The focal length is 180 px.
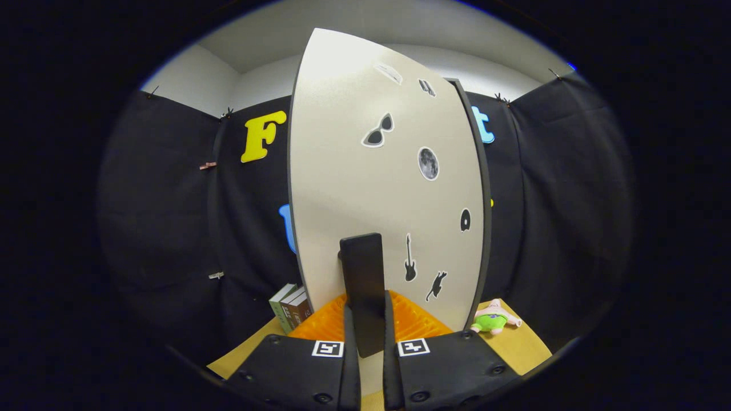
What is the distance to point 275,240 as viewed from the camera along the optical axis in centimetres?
76.0

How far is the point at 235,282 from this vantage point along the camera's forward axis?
0.700m

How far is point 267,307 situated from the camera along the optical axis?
0.725 m

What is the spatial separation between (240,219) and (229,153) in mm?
404

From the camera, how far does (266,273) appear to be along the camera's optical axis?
2.452 feet

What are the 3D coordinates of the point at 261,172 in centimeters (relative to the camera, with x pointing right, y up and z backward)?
(-51.2, 19.4, -74.0)

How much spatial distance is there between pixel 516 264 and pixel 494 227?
401 mm

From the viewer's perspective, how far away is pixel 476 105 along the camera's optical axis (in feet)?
2.671

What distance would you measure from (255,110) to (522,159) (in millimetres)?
1574

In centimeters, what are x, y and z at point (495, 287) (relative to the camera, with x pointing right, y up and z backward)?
(83.2, -60.2, -89.5)

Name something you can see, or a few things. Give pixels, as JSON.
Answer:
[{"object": "pale cabinet door", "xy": [354, 171]}, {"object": "yellowish wooden table", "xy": [513, 345]}, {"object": "black upright handle", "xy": [361, 268]}]

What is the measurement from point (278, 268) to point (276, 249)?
0.367 feet

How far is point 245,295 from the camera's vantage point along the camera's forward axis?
706mm

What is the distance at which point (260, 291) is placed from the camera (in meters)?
0.733

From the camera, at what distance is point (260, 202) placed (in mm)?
748
